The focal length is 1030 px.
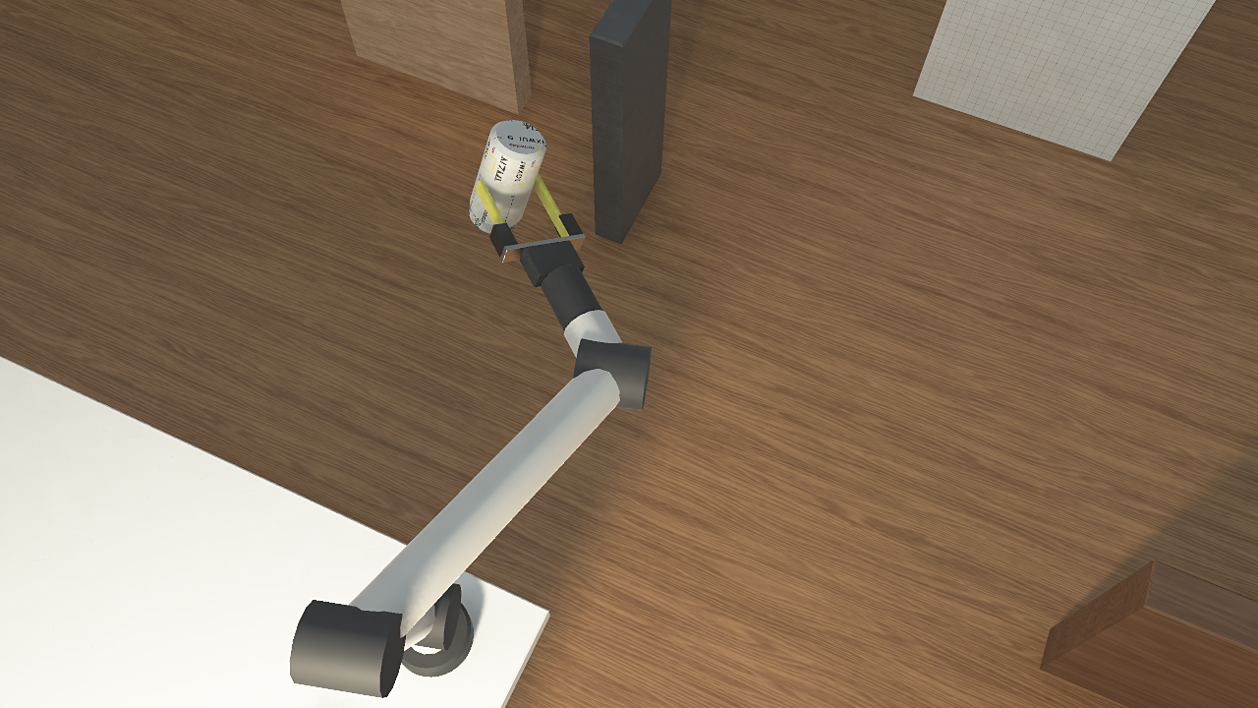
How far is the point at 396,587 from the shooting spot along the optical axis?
3.002 ft

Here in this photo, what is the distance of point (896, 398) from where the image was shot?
6.926ft

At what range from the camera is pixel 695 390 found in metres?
2.12

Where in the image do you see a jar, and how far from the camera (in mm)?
[508, 172], 1232 mm

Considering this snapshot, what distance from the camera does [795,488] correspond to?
2.02 m

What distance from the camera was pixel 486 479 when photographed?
1.01 m

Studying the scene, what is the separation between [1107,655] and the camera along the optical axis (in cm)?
167.7

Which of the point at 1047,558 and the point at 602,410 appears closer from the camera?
the point at 602,410

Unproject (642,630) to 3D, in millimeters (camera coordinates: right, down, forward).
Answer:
(24, 504, 1879)

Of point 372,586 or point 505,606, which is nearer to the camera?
point 372,586

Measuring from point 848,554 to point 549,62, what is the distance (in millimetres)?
1388

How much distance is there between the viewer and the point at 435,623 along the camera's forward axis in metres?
1.10

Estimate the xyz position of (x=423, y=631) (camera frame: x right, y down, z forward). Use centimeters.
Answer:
(-21.0, 28.3, 105.4)

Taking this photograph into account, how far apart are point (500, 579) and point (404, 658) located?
0.73m

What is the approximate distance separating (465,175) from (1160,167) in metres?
1.62

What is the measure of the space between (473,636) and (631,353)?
39.9 centimetres

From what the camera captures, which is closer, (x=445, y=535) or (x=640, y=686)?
(x=445, y=535)

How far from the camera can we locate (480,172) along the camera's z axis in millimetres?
1266
